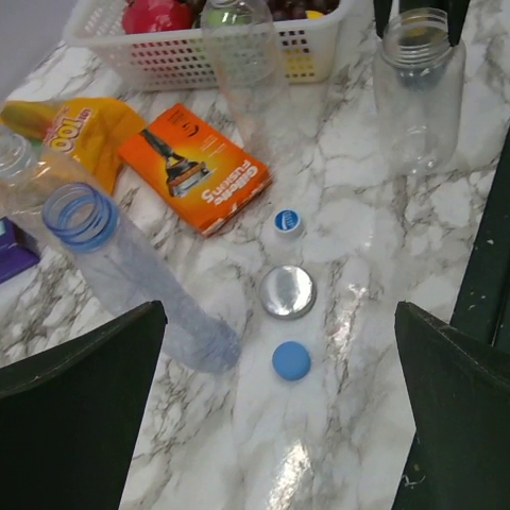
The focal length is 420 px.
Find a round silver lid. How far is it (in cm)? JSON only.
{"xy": [288, 287], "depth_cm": 39.5}
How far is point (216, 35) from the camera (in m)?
0.338
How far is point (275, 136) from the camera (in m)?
0.439
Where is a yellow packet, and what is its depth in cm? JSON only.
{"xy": [85, 128], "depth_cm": 46.7}
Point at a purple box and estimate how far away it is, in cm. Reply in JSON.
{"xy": [0, 250], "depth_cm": 43.7}
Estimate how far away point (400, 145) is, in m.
0.383
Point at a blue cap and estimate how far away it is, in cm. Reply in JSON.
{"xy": [290, 358], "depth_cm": 36.0}
